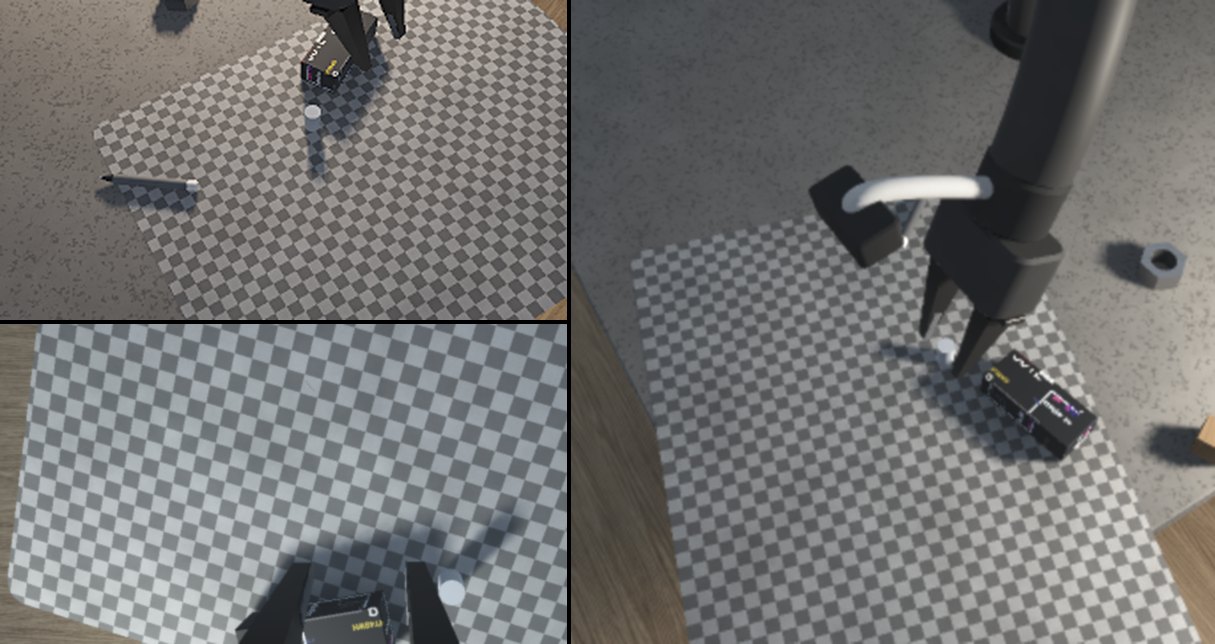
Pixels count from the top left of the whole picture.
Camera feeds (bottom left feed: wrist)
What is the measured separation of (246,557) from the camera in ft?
0.948

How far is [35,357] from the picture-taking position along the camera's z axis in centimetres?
32.0

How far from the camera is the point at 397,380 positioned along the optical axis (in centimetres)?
24.4

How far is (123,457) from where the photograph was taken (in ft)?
1.014

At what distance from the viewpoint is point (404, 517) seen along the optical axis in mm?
250

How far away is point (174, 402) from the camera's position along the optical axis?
29.3 cm

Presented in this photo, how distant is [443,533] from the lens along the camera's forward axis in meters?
0.243
